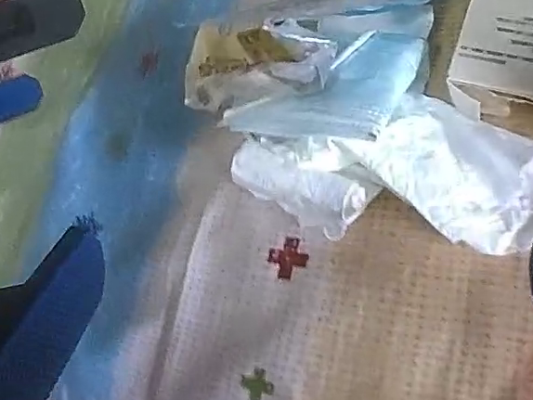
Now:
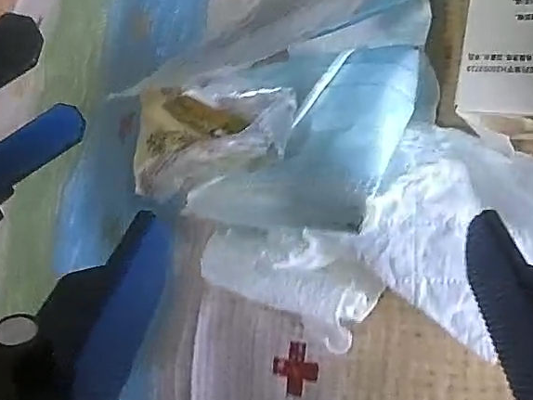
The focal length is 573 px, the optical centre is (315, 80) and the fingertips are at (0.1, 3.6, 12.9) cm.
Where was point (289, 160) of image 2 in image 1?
[324, 92]
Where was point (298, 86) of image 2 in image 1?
[338, 44]
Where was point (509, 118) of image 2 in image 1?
[481, 89]
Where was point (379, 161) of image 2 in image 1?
[391, 101]
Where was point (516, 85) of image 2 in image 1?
[489, 69]
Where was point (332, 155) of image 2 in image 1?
[356, 94]
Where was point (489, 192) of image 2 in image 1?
[459, 138]
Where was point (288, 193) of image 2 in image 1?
[319, 114]
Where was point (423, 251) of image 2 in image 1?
[412, 165]
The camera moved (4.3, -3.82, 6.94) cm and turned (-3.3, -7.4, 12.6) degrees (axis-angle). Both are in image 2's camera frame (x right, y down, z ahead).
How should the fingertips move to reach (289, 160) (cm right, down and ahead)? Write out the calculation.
Match in image 1: (324, 92)
Lens distortion: small
With the camera's turn undone = (324, 92) rotated by (3.3, 7.4, -12.6) degrees = (397, 49)
Shift in y = 49 - 160 = -111 px
Pixels from centre = 49 - 80 = -31 px
Depth = (focal length · move down - pixels from centre · move ahead) / shift = (573 · (-3.82) - (-31) · 6.94) / (-111) = (-2188.86 - (-215.14)) / (-111) = -1973.72 / (-111) = 17.8 cm
Right of the camera = (x - centre x) · depth / focal length = (289 - 315) · 17.8 / 573 = -0.8 cm
Down from the camera = (y - centre y) · depth / focal length = (160 - 80) · 17.8 / 573 = 2.5 cm
From the fingertips = (right, down, depth) - fingertips = (-0.8, 2.5, 17.8) - (0.1, 3.6, 12.9) = (-0.9, -1.1, 4.9) cm
Would the fingertips close on that exact spot? no
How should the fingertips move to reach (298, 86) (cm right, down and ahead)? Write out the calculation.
Match in image 1: (338, 44)
Lens distortion: small
With the camera's turn undone = (338, 44) rotated by (3.3, 7.4, -12.6) degrees = (400, -2)
Shift in x = 400 - 298 = 102 px
Pixels from centre = 400 - 315 = 85 px
Depth = (focal length · move right - pixels from centre · move ahead) / shift = (573 · 4.3 - 85 · 6.94) / 102 = (2463.9 - 589.9) / 102 = 1874 / 102 = 18.4 cm
Right of the camera = (x - centre x) · depth / focal length = (298 - 315) · 18.4 / 573 = -0.5 cm
Down from the camera = (y - centre y) · depth / focal length = (86 - 80) · 18.4 / 573 = 0.2 cm
From the fingertips = (right, down, depth) - fingertips = (-0.5, 0.2, 18.4) - (0.1, 3.6, 12.9) = (-0.6, -3.4, 5.5) cm
Would the fingertips close on that exact spot? no
